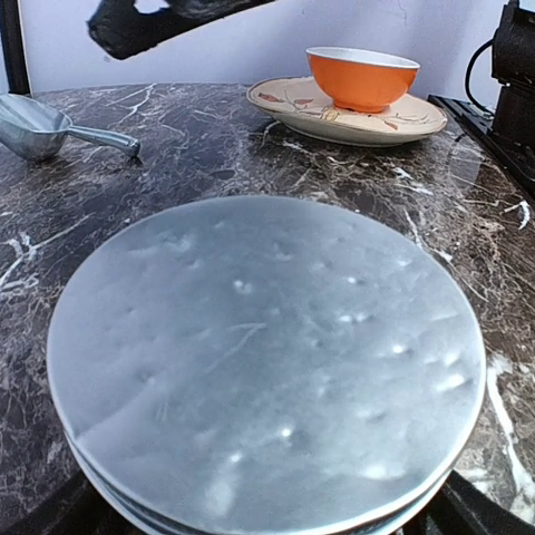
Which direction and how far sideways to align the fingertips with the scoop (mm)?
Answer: 192 mm left
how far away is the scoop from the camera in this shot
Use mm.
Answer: 268 mm
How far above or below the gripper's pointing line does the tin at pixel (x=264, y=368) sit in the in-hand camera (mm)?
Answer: 49 mm up
